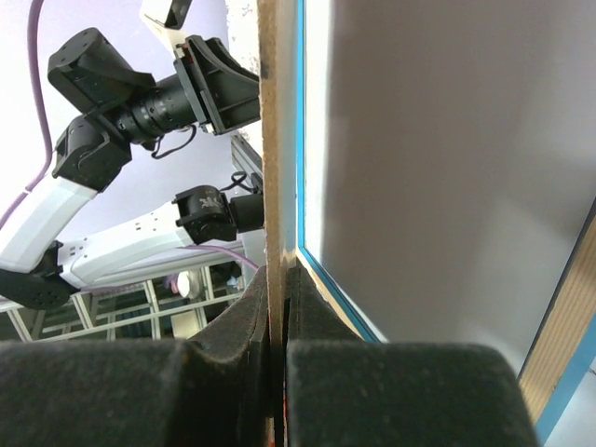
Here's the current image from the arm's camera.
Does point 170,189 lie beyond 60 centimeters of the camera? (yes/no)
yes
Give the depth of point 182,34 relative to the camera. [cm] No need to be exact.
39 centimeters from the camera.
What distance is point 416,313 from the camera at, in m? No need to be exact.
The camera is 0.29 meters from point 416,313.
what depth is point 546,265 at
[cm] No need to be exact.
Close to 18 centimeters.
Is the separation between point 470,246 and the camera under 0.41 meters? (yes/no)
yes
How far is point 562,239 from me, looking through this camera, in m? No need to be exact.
The camera is 0.17 meters from point 562,239.
